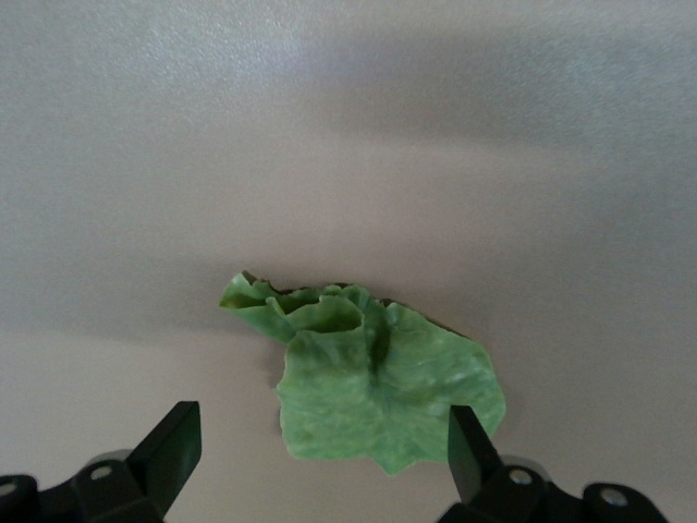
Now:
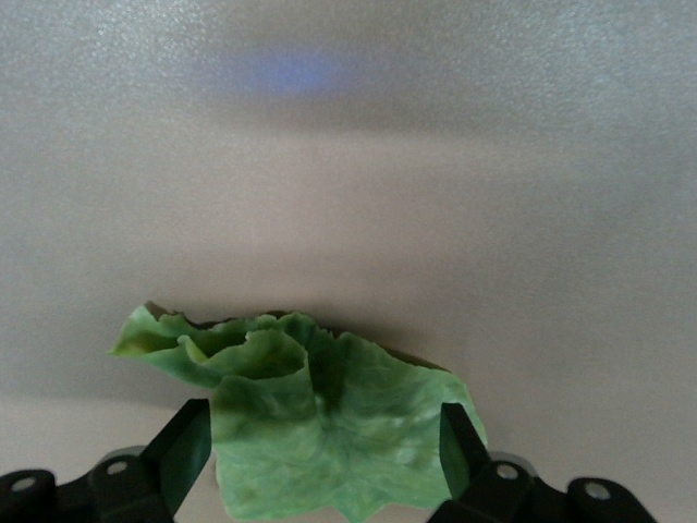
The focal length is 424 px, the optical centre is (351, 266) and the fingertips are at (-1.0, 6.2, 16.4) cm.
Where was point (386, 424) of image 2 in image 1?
[422, 382]
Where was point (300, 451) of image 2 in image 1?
[352, 396]
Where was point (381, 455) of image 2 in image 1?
[417, 407]
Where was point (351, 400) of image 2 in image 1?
[396, 355]
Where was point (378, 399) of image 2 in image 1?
[417, 355]
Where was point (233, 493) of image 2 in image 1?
[294, 434]
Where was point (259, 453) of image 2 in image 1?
[318, 399]
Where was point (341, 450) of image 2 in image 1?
[384, 401]
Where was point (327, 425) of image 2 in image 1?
[373, 381]
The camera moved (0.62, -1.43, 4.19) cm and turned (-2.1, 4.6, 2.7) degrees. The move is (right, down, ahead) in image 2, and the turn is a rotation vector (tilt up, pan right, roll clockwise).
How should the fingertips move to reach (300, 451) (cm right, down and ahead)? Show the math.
Match in image 1: (352, 396)
Lens distortion: small
Without the rotation = (352, 396) rotated by (2.1, -4.6, -2.7) degrees = (324, 380)
Shift in y = 380 - 451 = -71 px
Pixels from centre = 380 - 266 = 114 px
Depth = (focal length * move down - pixels from centre * move ahead) / shift = (424 * (-1.43) - 114 * 4.19) / (-71) = (-606.32 - 477.66) / (-71) = -1083.98 / (-71) = 15.3 cm
Right of the camera = (x - centre x) * depth / focal length = (300 - 351) * 15.3 / 424 = -1.8 cm
Down from the camera = (y - centre y) * depth / focal length = (451 - 266) * 15.3 / 424 = 6.7 cm
From the fingertips = (right, down, depth) - fingertips = (-1.8, 6.7, 15.3) - (-1.0, 6.2, 16.4) = (-0.8, 0.5, -1.1) cm
Between the fingers? yes
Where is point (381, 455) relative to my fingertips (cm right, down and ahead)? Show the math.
Match in image 1: (417, 407)
Lens distortion: small
Without the rotation = (417, 407) rotated by (2.1, -4.6, -2.7) degrees = (388, 386)
Shift in y = 386 - 455 = -69 px
Pixels from centre = 386 - 266 = 120 px
Depth = (focal length * move down - pixels from centre * move ahead) / shift = (424 * (-1.43) - 120 * 4.19) / (-69) = (-606.32 - 502.8) / (-69) = -1109.12 / (-69) = 16.1 cm
Right of the camera = (x - centre x) * depth / focal length = (381 - 351) * 16.1 / 424 = 1.1 cm
Down from the camera = (y - centre y) * depth / focal length = (455 - 266) * 16.1 / 424 = 7.2 cm
From the fingertips = (right, down, depth) - fingertips = (1.1, 7.2, 16.1) - (-1.0, 6.2, 16.4) = (2.1, 1.0, -0.3) cm
Between the fingers? maybe
